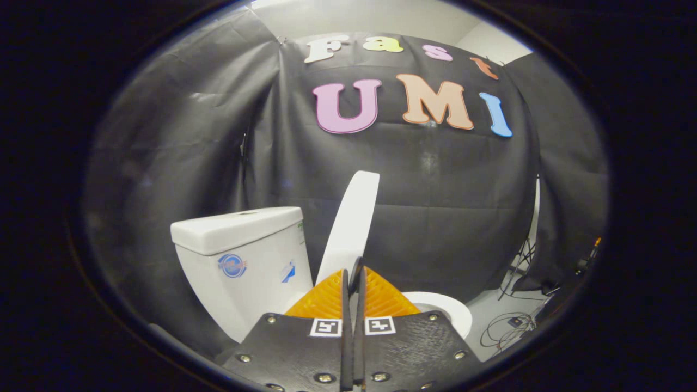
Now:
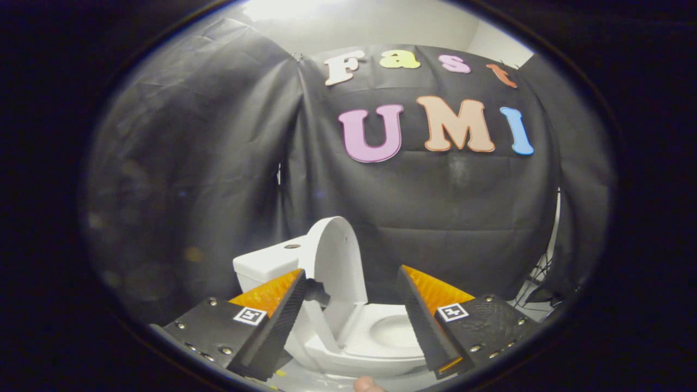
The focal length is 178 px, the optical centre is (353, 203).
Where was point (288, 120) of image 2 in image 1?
[260, 90]
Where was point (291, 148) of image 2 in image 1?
[258, 119]
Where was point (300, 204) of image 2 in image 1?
[263, 176]
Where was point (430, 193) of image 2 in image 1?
[407, 165]
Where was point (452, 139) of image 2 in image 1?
[430, 113]
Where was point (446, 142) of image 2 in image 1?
[425, 116]
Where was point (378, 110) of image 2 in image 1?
[355, 84]
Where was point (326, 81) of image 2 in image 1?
[306, 59]
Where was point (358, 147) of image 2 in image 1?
[330, 118]
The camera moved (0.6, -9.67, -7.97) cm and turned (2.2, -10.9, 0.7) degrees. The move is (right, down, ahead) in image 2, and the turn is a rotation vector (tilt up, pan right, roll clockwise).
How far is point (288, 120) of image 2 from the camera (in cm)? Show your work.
Same point in image 1: (260, 90)
Lens distortion: too large to triangulate
Depth ≈ 73.9 cm
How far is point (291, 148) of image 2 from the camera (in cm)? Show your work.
Same point in image 1: (258, 119)
Lens distortion: too large to triangulate
Depth ≈ 78.1 cm
